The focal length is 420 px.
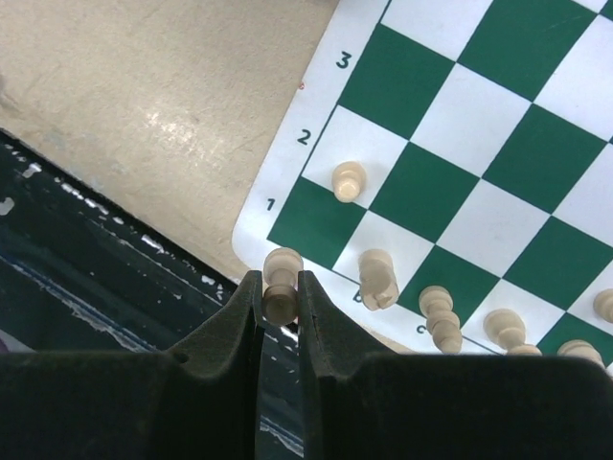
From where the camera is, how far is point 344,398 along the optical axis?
1.80 inches

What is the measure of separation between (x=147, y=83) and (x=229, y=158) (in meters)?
0.052

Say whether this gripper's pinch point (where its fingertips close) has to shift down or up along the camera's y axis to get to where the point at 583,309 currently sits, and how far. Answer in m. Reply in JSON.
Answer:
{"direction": "down", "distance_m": 0.021}

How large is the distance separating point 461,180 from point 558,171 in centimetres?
4.1

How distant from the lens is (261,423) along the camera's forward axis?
244 mm

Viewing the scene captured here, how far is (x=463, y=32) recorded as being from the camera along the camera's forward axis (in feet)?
0.572

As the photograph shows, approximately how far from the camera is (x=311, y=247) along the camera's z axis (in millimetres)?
213

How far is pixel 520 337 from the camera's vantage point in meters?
0.201

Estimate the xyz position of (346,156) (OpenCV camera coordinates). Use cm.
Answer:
(1.8, -3.4, 19.6)

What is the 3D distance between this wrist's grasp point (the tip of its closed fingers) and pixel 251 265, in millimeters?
73

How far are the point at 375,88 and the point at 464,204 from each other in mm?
67

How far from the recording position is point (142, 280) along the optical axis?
0.227m

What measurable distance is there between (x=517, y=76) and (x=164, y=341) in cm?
22.3

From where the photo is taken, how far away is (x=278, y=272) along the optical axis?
15.2cm

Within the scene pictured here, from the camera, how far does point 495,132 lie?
18.6 cm

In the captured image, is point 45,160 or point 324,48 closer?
point 324,48

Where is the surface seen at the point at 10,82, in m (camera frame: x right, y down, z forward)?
(-0.150, -0.074, 0.202)

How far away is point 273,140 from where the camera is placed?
197mm

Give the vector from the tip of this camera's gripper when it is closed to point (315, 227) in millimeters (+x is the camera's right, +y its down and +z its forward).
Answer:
(14, -19, 60)

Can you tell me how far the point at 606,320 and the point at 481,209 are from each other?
0.080m

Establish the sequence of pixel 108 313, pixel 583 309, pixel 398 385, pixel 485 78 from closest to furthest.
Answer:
1. pixel 398 385
2. pixel 485 78
3. pixel 583 309
4. pixel 108 313

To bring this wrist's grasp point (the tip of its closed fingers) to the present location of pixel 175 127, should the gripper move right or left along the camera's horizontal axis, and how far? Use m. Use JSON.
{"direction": "left", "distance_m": 0.055}

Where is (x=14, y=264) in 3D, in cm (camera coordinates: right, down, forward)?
(-16.8, 2.0, 22.9)

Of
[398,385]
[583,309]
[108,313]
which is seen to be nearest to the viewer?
[398,385]

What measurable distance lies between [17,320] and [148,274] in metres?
0.095

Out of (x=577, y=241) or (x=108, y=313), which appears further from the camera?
(x=108, y=313)

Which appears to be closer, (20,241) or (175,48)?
(175,48)
